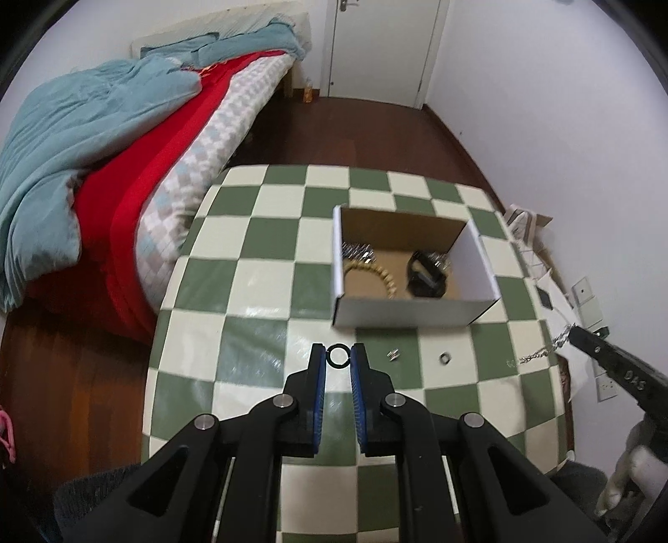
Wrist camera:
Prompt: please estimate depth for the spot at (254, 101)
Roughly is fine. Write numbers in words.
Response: Six hundred seventy-six millimetres.

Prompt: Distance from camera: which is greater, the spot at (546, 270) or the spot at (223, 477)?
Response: The spot at (546, 270).

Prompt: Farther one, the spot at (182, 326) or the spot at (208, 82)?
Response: The spot at (208, 82).

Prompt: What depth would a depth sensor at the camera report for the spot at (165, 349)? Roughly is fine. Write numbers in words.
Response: Two hundred forty-two millimetres.

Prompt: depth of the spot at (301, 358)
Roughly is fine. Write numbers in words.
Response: Two hundred fifty-nine millimetres.

